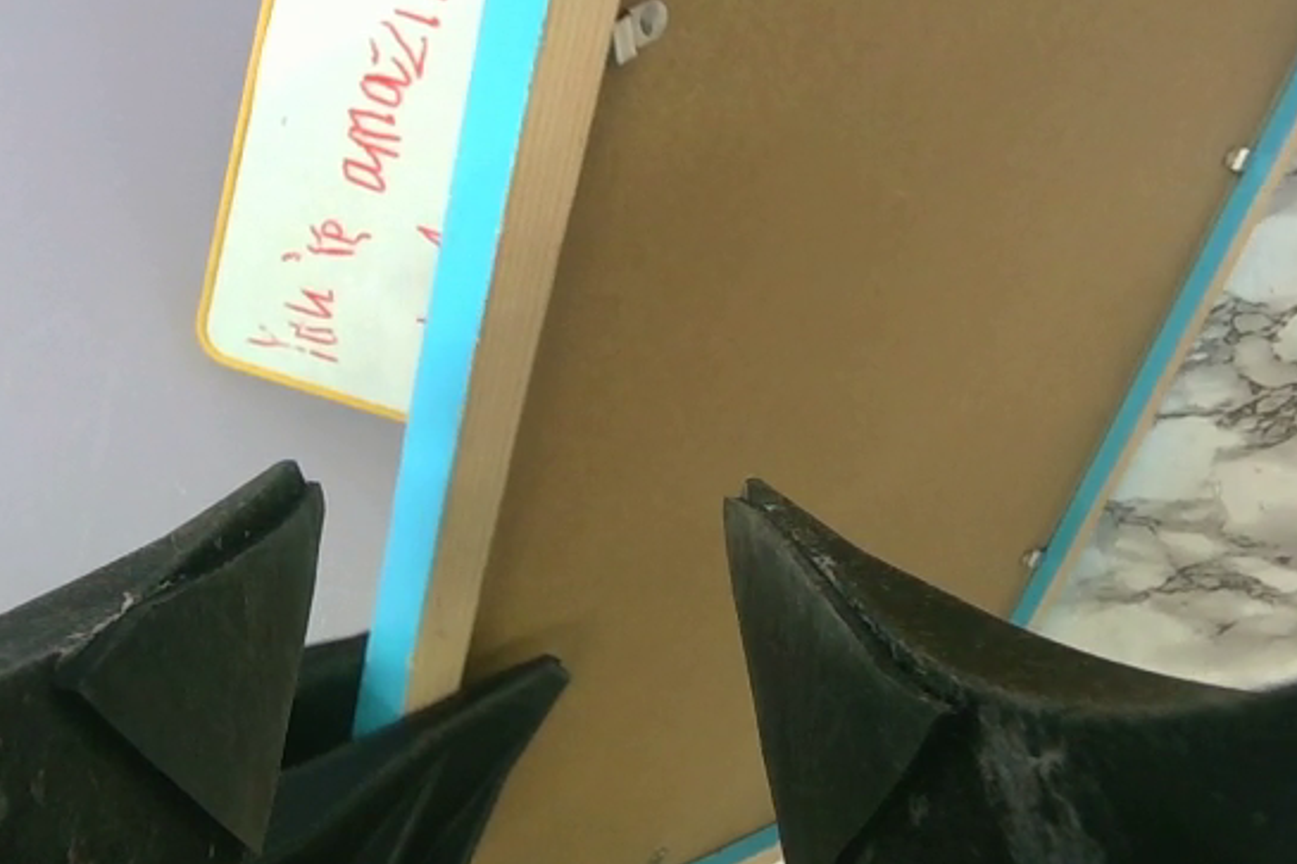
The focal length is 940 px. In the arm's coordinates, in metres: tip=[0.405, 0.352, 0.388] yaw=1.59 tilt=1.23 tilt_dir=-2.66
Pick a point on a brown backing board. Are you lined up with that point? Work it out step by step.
Brown backing board: pixel (905, 184)
Spot straight below the gripper: (1258, 499)
Gap right in the image: about -0.002 m
Gap up in the image: about 0.081 m
Image right, in the arm's axes = (cos(yaw), sin(yaw)) = (cos(1.59), sin(1.59)) = (-0.019, 1.000)
Image up, in the arm's axes = (-sin(yaw), cos(yaw)) = (-1.000, -0.019)
Move = gap right * image right + gap up * image up = -0.002 * (-0.019, 1.000) + 0.081 * (-1.000, -0.019) = (-0.081, -0.004) m
Target = tip + move = (0.405, 0.352) + (-0.081, -0.004) = (0.324, 0.348) m
Distance to move = sqrt((-0.081)^2 + (-0.004)^2) = 0.081 m
Lined up (within 0.02 m)? 0.081 >= 0.02, so no
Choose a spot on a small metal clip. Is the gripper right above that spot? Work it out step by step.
Small metal clip: pixel (646, 20)
Spot straight below the gripper: (1258, 499)
Gap right in the image: about 0.007 m, after correcting for the viewing angle (in raw pixels, the point is left of the landing spot)
Gap up in the image: about 0.088 m
Image right, in the arm's axes = (cos(yaw), sin(yaw)) = (cos(1.59), sin(1.59)) = (-0.019, 1.000)
Image up, in the arm's axes = (-sin(yaw), cos(yaw)) = (-1.000, -0.019)
Move = gap right * image right + gap up * image up = 0.007 * (-0.019, 1.000) + 0.088 * (-1.000, -0.019) = (-0.088, 0.005) m
Target = tip + move = (0.405, 0.352) + (-0.088, 0.005) = (0.317, 0.357) m
Distance to move = sqrt((-0.088)^2 + 0.005^2) = 0.088 m
Lined up (within 0.02 m)? 0.088 >= 0.02, so no
